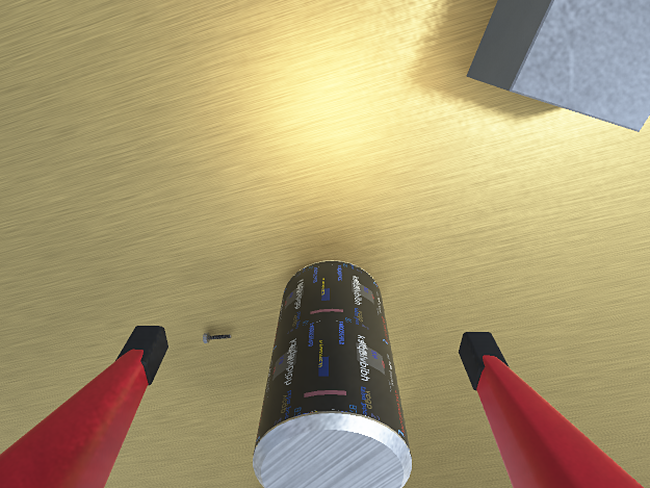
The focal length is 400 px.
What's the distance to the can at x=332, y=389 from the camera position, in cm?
About 16.1 cm from the camera.
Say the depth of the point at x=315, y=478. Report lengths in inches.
That's 6.5 in.
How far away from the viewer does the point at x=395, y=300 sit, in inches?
I'd say 10.7 in.
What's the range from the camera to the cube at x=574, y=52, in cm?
The camera is 14.7 cm from the cube at x=574, y=52.
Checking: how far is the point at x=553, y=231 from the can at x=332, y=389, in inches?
That's roughly 6.8 in.
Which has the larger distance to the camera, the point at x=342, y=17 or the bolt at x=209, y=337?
The bolt at x=209, y=337 is further.
